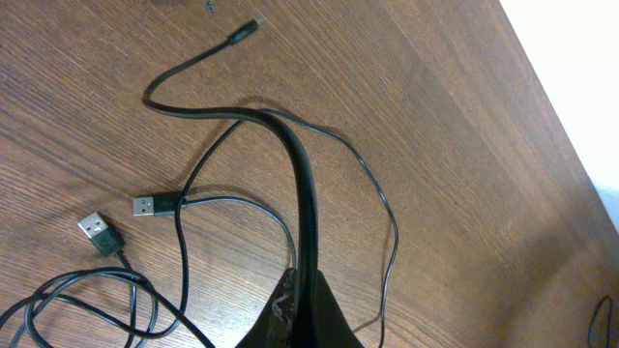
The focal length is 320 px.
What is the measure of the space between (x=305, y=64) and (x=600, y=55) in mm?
385

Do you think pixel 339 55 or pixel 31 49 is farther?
pixel 339 55

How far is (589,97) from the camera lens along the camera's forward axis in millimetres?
445

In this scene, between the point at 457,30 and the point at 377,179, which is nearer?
the point at 377,179

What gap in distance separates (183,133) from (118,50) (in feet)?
0.215

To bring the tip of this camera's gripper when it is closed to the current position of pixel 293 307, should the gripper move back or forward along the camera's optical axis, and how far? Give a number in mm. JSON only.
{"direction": "back", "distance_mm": 26}

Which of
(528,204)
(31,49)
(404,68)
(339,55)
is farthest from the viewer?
(528,204)

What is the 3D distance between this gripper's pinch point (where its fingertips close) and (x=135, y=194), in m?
0.172

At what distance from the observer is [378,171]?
1.065ft

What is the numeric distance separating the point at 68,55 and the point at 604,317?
1.071 m

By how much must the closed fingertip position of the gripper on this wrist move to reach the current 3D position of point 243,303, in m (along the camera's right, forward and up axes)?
(-0.056, 0.173, -0.076)

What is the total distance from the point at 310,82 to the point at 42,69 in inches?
7.24

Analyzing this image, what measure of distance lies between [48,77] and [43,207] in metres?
0.079

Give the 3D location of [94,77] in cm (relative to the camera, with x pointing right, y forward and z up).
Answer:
(-13.7, 19.7, 6.1)

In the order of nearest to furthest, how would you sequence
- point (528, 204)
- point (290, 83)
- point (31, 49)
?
point (31, 49)
point (290, 83)
point (528, 204)

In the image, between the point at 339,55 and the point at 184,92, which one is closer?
the point at 184,92

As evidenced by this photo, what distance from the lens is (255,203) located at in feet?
0.858

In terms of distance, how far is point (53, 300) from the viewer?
201 mm

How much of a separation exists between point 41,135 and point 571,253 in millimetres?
794

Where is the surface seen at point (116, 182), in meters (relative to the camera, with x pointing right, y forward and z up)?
(-0.131, 0.211, -0.005)

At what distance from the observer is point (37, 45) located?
0.598 feet

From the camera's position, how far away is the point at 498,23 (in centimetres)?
39.5

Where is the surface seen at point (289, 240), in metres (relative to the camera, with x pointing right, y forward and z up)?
(-0.018, 0.282, -0.059)

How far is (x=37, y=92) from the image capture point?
0.185 m

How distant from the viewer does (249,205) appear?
0.851 feet

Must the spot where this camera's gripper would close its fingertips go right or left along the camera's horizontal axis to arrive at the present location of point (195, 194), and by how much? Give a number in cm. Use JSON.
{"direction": "left", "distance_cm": 8.5}

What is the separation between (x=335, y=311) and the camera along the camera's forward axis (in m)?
0.068
